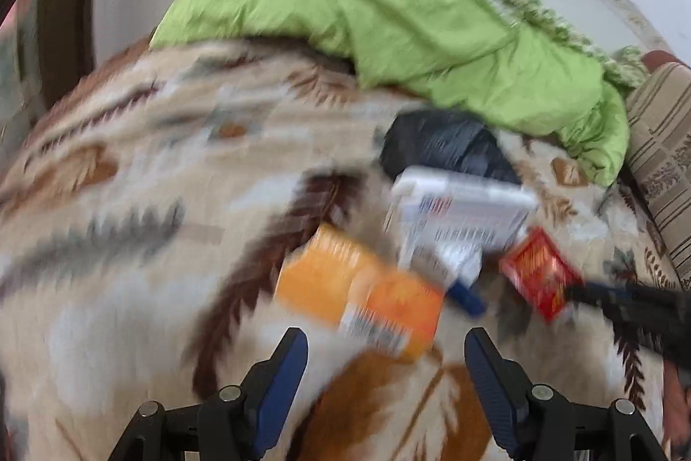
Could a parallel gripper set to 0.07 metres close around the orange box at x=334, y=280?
yes

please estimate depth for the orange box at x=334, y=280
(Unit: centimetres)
18.0

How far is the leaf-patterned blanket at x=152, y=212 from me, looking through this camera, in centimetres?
18.2

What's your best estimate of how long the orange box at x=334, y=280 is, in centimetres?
10.1

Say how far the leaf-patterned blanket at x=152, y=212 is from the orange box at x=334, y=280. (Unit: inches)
6.3

